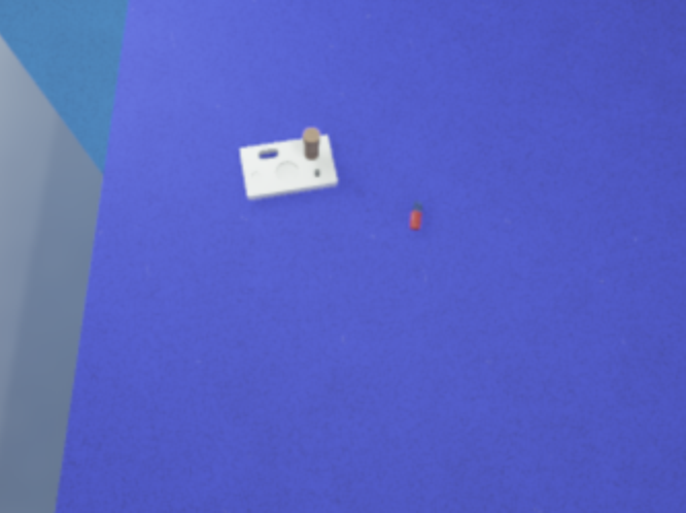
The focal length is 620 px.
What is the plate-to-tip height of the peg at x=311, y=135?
about 51 millimeters

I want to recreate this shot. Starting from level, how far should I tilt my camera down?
about 72 degrees

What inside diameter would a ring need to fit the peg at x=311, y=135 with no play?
about 21 millimeters

